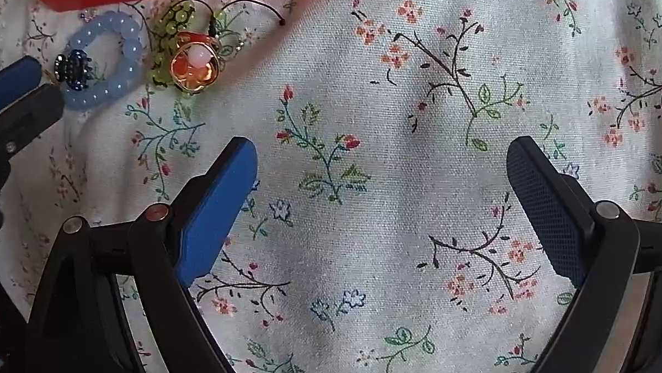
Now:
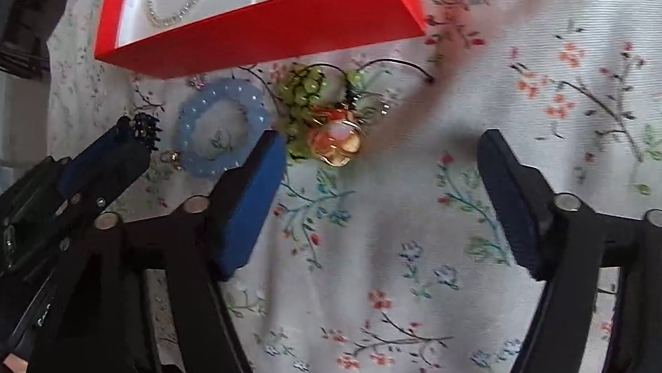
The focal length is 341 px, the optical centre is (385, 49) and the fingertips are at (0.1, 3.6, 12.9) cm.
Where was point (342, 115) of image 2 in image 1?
[200, 38]
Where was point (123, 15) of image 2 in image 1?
out of view
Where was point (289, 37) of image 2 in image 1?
out of view
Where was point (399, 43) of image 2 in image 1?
out of view
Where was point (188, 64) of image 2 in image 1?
out of view
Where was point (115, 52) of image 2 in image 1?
out of view
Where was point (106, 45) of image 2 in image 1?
out of view
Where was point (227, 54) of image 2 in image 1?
out of view
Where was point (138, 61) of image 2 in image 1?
out of view
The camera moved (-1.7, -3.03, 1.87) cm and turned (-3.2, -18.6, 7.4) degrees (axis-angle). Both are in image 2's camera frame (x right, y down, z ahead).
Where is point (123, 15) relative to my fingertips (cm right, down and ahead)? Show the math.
Match in image 1: out of view, so can't triangulate
Depth by eye ≈ 16.3 cm
Right of the camera ≈ -16.1 cm
Down from the camera ≈ -2.1 cm
From the fingertips = (right, down, depth) − fingertips = (-16.1, -2.1, 16.3) − (0.1, 3.6, 12.9) = (-16.2, -5.7, 3.4) cm
Is that point where the fingertips would close? no
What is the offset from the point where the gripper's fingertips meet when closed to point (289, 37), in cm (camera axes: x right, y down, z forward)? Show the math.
Match in image 1: out of view, so can't triangulate
Depth by eye ≈ 13.7 cm
Right of the camera = (x − centre x) × depth / focal length = (289 − 385) × 13.7 / 341 = -3.9 cm
Down from the camera = (y − centre y) × depth / focal length = (37 − 49) × 13.7 / 341 = -0.5 cm
From the fingertips = (right, down, depth) − fingertips = (-3.9, -0.5, 13.7) − (0.1, 3.6, 12.9) = (-4.0, -4.1, 0.8) cm
Is that point where the fingertips would close? no
